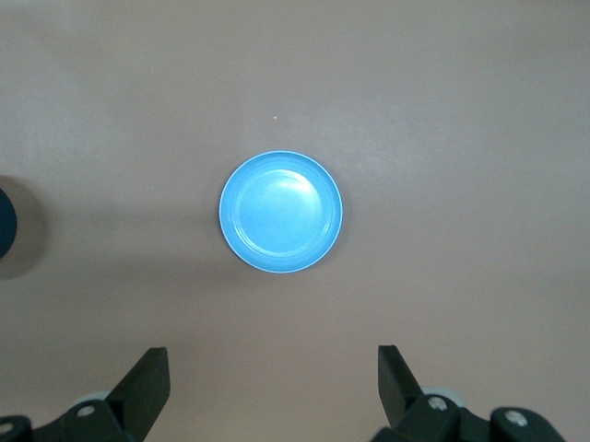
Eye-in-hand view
Q: Distance between end-effector fingertips and the plate at 281,202? In mm, please. Roughly is fine. Answer in a sentence.
A: The gap between the jaw tips and the plate at 281,202 is about 434 mm.
